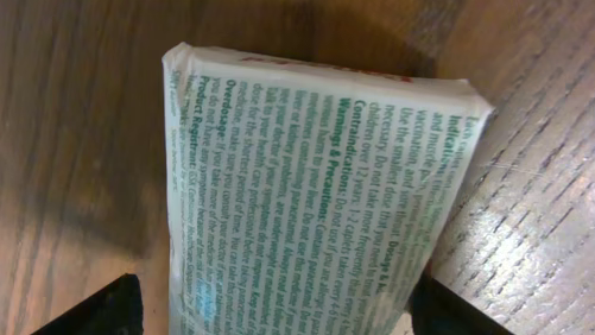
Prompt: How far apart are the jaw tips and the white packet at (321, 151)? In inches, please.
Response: 1.8 in

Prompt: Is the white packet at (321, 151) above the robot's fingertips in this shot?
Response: yes

